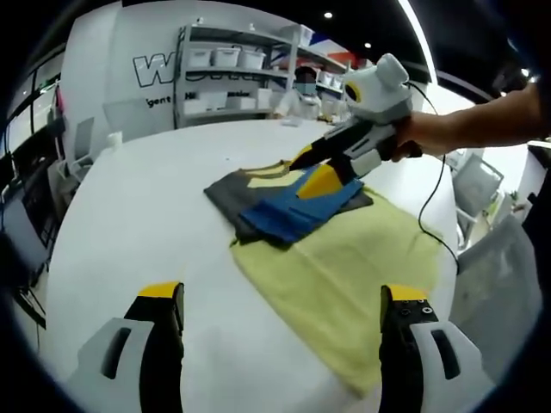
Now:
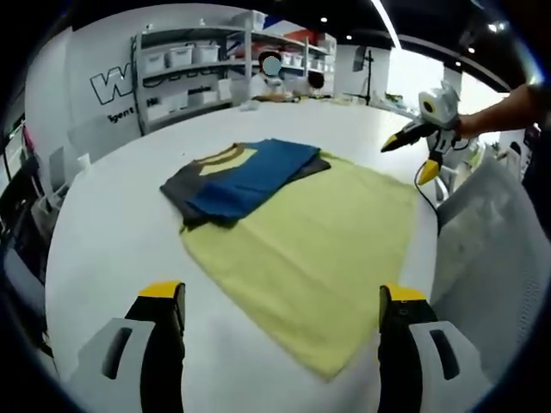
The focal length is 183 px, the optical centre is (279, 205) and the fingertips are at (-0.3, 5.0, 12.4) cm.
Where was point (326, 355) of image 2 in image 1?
[363, 376]
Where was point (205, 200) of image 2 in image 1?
[259, 217]
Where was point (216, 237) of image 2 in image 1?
[269, 257]
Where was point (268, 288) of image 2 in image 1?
[320, 315]
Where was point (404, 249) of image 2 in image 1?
[429, 291]
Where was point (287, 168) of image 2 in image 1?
[338, 198]
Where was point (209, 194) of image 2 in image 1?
[263, 211]
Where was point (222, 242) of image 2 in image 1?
[276, 263]
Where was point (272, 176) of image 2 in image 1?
[325, 205]
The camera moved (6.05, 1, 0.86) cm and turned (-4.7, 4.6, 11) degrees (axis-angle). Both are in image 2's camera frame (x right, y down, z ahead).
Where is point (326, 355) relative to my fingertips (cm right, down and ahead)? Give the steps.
In image 1: (363, 376)
Lens distortion: too large to triangulate
Depth ≈ 11.3 cm
Right of the camera ≈ 4.0 cm
Down from the camera ≈ 12.7 cm
From the fingertips = (right, down, depth) − fingertips = (4.0, 12.7, 11.3) − (-0.3, 5.0, 12.4) = (4.3, 7.7, -1.1) cm
Between the fingers? no
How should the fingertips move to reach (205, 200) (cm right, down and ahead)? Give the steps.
In image 1: (259, 217)
Lens distortion: too large to triangulate
Depth ≈ 26.3 cm
Right of the camera ≈ -11.2 cm
Down from the camera ≈ -0.9 cm
From the fingertips = (right, down, depth) − fingertips = (-11.2, -0.9, 26.3) − (-0.3, 5.0, 12.4) = (-10.9, -5.9, 13.9) cm
Between the fingers? no
